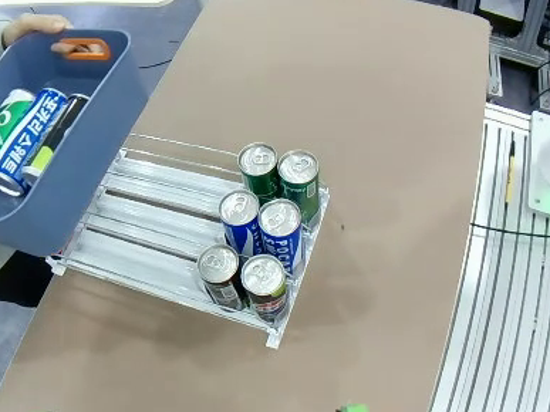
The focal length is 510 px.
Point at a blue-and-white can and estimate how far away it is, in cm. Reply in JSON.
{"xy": [279, 216], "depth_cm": 60.4}
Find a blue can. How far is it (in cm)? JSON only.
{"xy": [4, 174], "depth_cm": 59.9}
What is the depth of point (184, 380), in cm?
69.1
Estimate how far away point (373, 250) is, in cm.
71.2
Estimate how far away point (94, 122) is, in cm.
62.0
